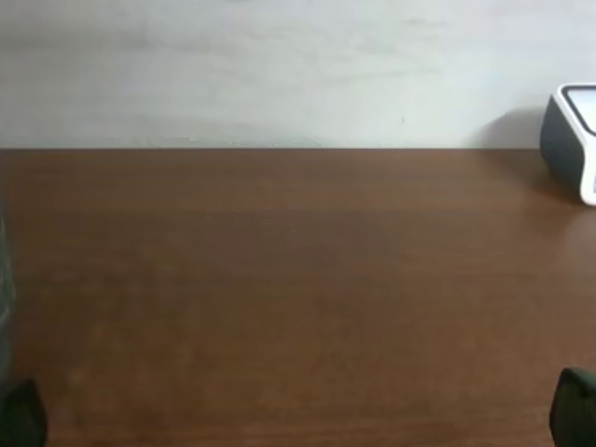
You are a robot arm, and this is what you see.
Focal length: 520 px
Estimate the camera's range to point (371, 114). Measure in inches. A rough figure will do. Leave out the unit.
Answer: 24
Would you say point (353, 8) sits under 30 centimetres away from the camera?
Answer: no
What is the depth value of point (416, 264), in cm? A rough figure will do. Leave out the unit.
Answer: 41
